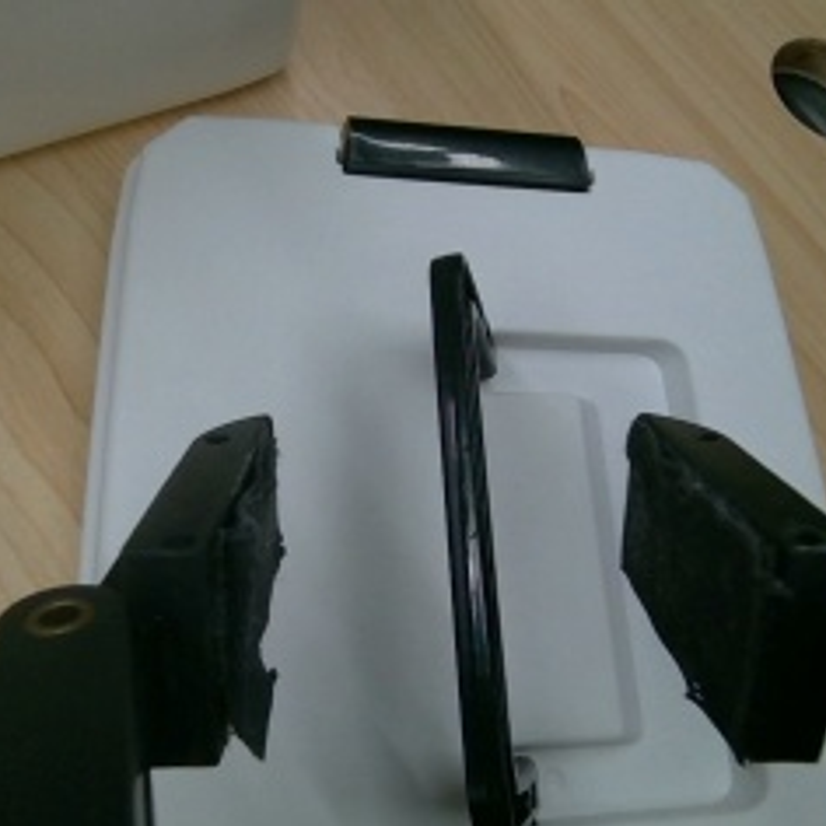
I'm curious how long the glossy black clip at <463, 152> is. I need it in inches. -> 2.7
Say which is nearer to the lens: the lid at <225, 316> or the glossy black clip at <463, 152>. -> lid
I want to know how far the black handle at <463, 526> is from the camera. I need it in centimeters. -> 12.8
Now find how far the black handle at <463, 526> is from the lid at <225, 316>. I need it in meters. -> 0.083
